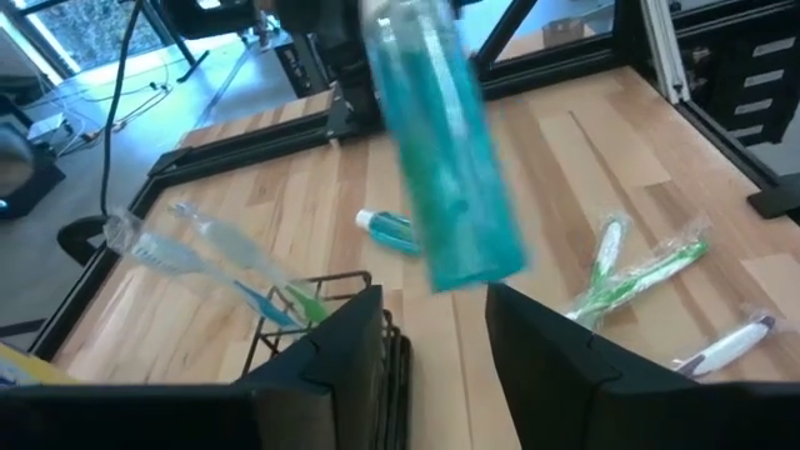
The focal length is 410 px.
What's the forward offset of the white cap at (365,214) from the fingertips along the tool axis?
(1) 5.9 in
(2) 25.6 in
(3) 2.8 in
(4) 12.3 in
(4) 12.3 in
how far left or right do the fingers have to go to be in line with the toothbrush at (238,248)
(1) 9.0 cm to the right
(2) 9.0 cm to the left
(2) 9.0 cm to the left
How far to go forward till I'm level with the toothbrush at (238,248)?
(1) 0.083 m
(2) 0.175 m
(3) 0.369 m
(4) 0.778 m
(1) 0.083 m
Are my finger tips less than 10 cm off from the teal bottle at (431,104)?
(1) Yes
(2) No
(1) Yes
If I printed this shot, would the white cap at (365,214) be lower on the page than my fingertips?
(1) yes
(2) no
(2) no
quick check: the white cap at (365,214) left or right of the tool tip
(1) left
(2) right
(1) left
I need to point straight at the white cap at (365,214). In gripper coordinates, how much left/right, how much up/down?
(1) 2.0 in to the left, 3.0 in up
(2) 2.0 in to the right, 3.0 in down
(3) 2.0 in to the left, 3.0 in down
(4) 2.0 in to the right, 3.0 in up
(3) 2.0 in to the left, 3.0 in down
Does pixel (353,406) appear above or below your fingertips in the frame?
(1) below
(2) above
(1) below
